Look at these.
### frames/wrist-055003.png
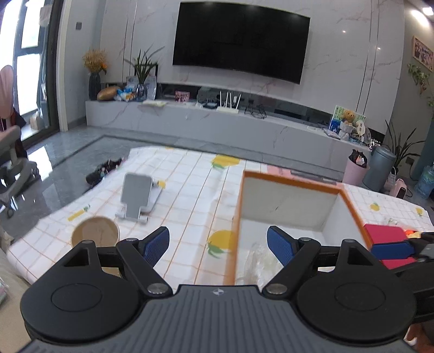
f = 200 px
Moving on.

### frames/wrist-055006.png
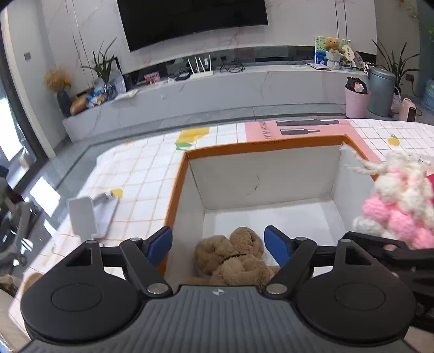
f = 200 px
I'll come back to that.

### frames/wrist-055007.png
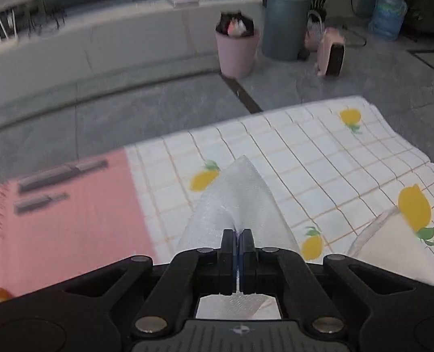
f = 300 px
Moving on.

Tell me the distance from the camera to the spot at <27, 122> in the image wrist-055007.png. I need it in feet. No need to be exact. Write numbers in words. Four feet
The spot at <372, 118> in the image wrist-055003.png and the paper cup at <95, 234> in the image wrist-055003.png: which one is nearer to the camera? The paper cup at <95, 234> in the image wrist-055003.png
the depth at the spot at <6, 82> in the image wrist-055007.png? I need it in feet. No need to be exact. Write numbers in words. Four feet
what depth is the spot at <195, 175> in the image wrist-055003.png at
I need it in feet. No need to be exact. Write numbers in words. Two feet
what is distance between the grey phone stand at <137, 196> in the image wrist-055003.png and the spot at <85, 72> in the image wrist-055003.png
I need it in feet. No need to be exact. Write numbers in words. Eight feet
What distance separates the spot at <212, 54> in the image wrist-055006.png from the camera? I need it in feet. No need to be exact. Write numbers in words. Five feet
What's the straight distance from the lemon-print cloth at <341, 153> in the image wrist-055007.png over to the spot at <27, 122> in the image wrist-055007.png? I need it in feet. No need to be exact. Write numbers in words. Four feet
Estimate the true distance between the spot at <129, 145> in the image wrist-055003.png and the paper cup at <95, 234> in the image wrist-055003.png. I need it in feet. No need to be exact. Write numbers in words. Five feet
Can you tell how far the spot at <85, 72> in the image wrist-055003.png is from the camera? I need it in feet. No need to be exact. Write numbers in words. Six feet
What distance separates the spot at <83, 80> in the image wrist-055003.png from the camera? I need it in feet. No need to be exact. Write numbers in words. Six feet
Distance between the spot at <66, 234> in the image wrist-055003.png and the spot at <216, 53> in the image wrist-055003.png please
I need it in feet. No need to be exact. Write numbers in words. Six feet
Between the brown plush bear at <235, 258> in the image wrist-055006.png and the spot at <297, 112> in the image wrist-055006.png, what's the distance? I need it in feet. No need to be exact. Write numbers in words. Five feet
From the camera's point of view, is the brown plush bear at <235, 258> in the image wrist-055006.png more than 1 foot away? No
